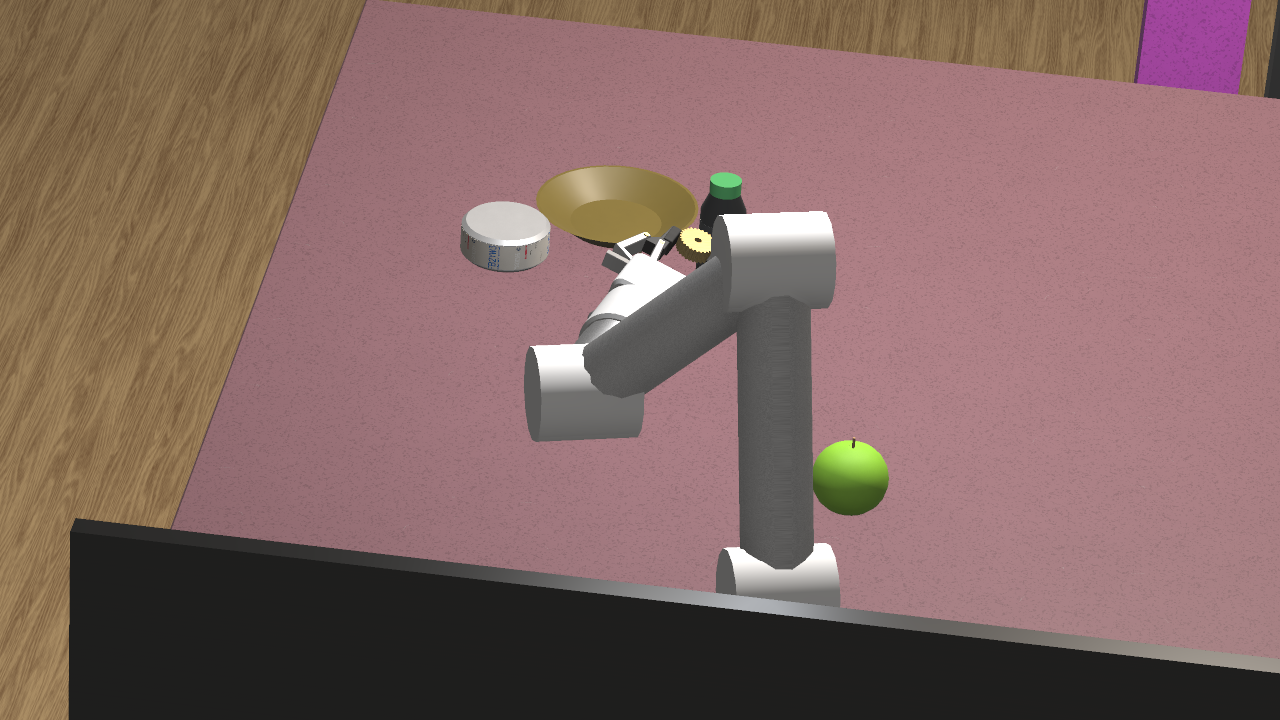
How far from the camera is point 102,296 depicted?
617.5cm

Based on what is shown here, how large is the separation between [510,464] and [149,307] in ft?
6.232

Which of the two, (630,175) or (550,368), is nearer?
(550,368)

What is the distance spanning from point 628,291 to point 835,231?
66.6cm

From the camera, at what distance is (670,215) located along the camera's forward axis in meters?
4.735

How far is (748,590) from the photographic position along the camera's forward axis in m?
3.949

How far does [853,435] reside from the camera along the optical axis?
4.417 m

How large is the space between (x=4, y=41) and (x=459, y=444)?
8.424ft

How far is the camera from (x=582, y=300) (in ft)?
15.083

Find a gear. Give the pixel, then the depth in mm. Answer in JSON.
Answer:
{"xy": [694, 245], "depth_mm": 4239}

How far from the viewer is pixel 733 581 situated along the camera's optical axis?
12.979 ft

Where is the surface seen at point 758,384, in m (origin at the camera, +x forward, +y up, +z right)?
(3.946, -0.020, 0.096)

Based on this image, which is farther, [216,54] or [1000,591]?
[216,54]

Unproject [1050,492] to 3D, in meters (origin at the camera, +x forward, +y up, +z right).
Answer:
(4.354, -0.118, 0.367)

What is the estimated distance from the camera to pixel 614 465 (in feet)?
14.254

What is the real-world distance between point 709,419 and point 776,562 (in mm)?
480

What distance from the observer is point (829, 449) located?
4.281 m

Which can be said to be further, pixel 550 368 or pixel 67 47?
pixel 67 47
